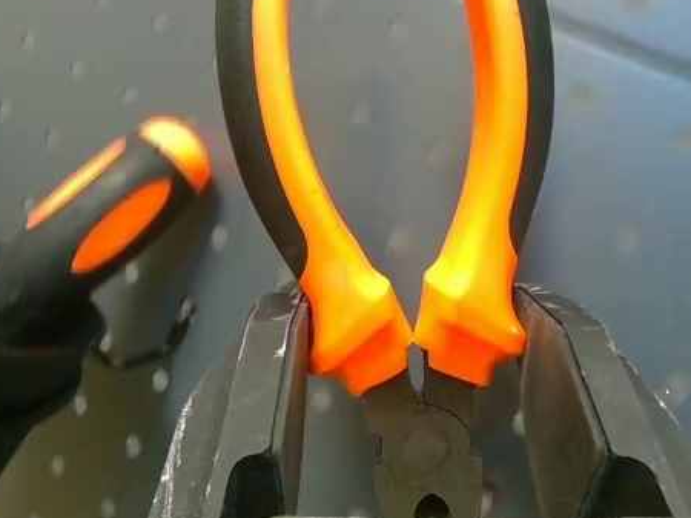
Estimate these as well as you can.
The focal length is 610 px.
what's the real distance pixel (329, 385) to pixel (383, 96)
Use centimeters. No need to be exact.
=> 8
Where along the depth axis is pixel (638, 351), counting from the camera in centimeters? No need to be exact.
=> 13
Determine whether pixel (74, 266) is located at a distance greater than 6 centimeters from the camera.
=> yep
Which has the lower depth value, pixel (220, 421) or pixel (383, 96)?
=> pixel (220, 421)
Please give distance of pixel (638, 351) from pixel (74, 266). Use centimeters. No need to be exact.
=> 13
